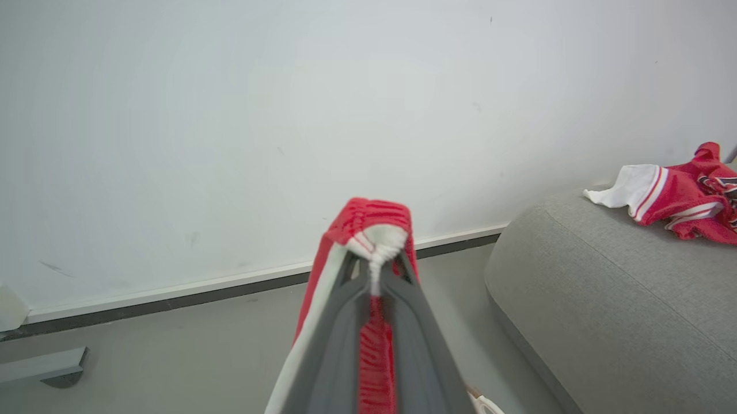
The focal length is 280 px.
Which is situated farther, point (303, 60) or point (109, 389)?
point (109, 389)

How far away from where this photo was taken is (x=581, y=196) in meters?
0.512

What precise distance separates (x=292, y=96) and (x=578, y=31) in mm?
621

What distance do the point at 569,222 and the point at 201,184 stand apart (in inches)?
26.20

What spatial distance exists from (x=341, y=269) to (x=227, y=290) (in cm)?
70.8

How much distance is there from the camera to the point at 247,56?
43.6 cm

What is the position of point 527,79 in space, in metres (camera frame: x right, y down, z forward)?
(0.351, -0.313, 0.611)

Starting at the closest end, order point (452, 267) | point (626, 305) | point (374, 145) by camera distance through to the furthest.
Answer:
point (626, 305) → point (374, 145) → point (452, 267)

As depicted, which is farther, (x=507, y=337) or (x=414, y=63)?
(x=507, y=337)

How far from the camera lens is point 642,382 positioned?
1.136 feet

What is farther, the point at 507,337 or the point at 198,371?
the point at 507,337

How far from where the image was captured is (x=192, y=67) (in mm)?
422

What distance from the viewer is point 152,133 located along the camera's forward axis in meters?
0.456

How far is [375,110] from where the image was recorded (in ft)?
1.807

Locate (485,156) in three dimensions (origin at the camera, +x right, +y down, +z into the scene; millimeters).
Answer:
(293, -161, 705)

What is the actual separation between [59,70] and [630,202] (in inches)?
34.35

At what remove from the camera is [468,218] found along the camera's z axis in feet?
2.700

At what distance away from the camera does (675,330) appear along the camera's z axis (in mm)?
327

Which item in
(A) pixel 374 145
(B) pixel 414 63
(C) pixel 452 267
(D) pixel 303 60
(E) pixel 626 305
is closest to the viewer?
(E) pixel 626 305

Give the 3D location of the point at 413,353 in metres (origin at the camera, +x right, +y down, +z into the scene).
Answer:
(0.010, 0.031, 0.064)

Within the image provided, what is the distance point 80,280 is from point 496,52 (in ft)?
3.228

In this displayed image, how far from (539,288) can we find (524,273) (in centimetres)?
3.8

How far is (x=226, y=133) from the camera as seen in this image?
49.2 centimetres
